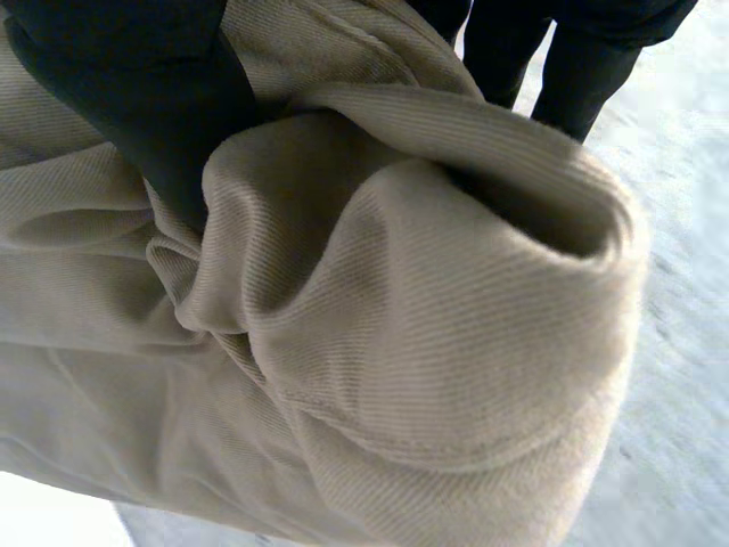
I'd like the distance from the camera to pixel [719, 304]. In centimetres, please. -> 51.0 centimetres
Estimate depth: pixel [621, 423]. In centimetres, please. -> 48.1 centimetres
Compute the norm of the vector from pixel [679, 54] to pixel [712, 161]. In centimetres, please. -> 16.0 centimetres
